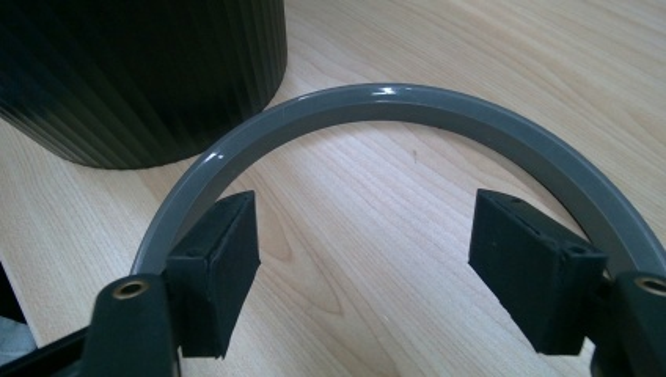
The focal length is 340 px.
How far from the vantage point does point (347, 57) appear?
0.867 ft

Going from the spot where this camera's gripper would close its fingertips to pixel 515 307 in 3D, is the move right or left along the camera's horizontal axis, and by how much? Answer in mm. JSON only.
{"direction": "right", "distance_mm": 36}

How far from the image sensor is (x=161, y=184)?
209 millimetres

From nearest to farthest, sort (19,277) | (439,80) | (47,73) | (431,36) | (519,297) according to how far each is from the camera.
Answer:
(519,297) → (47,73) → (19,277) → (439,80) → (431,36)

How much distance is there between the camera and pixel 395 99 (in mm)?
219

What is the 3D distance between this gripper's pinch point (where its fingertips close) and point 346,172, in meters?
0.101

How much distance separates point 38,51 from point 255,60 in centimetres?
10.1

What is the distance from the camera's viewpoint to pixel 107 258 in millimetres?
186

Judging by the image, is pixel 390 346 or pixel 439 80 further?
pixel 439 80

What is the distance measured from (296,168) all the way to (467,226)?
10.7 cm

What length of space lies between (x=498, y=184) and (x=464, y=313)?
3.23 inches

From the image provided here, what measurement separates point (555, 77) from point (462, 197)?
13.2cm

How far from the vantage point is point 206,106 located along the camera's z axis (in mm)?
196

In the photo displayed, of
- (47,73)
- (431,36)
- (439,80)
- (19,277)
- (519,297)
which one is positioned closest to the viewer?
(519,297)

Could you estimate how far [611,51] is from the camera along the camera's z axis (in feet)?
0.862

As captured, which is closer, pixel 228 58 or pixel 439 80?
pixel 228 58

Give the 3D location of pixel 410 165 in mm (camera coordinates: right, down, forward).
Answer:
(49, -14, 213)

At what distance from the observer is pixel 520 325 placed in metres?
0.080

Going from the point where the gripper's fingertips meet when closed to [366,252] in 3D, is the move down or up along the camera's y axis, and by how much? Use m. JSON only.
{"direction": "down", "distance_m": 0.028}

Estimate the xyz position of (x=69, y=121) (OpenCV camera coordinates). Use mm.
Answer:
(-134, -34, 173)

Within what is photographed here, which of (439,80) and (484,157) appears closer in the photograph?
(484,157)

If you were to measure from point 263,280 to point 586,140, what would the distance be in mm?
222

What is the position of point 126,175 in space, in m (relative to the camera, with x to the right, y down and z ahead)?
(-0.129, -0.008, 0.213)

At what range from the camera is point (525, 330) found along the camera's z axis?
7.9cm

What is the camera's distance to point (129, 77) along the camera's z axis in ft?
0.523

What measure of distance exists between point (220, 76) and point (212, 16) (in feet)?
0.109

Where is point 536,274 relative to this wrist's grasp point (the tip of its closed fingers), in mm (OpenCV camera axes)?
(36, 12, -37)
